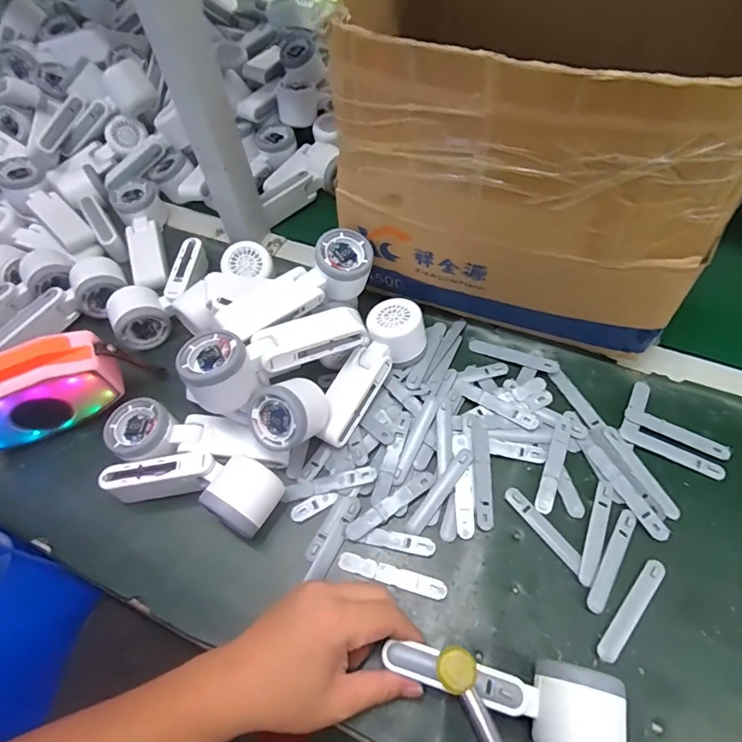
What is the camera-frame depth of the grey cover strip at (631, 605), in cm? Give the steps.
Edge pixels: (659, 561), (601, 661)
Actual size across the view ~ 9.3 cm
Size in the image = sqrt((659 - 601)**2 + (661 - 561)**2) = 116 px
Focal length ~ 470 px
Distance from the camera = focal length * actual size / size in the image = 470 * 9.3 / 116 = 37.7 cm
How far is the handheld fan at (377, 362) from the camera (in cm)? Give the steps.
Edge pixels: (412, 301), (334, 447)
Actual size across the view ~ 17.0 cm
Size in the image = sqrt((412 - 334)**2 + (447 - 301)**2) = 166 px
Distance from the camera = focal length * actual size / size in the image = 470 * 17.0 / 166 = 48.1 cm
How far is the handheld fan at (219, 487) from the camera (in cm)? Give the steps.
Edge pixels: (104, 469), (269, 516)
Actual size across the view ~ 16.0 cm
Size in the image = sqrt((269 - 104)**2 + (516 - 469)**2) = 172 px
Distance from the camera = focal length * actual size / size in the image = 470 * 16.0 / 172 = 43.7 cm
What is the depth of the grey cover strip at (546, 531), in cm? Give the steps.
Edge pixels: (507, 489), (579, 567)
Actual size across the view ~ 9.6 cm
Size in the image = sqrt((579 - 507)**2 + (567 - 489)**2) = 106 px
Distance from the camera = focal length * actual size / size in the image = 470 * 9.6 / 106 = 42.6 cm
